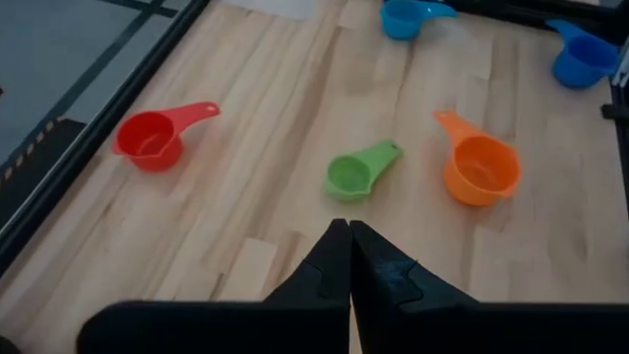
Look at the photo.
Going by depth from the camera, is the spot at (87, 237) the nearer one relative to the spot at (220, 120)? Answer yes or no.
=> Yes.
Compute the depth of the spot at (70, 332) in camera coordinates. [m]
=> Somewhere near 0.373 m.
Depth reading at the spot at (274, 63) in m?
=> 0.574 m.
Measure the straight-line distance from the spot at (70, 332) to the spot at (459, 180). [m]
=> I'd say 0.479 m.
how far between the spot at (220, 120) and the spot at (87, 237)
[m]
=> My estimate is 0.229 m.
From the spot at (207, 42), how far is the spot at (428, 116) in m?
=> 0.394 m
Tell me if the spot at (428, 116) is nearer to the camera than 0.4 m. Answer yes or no.
=> No.
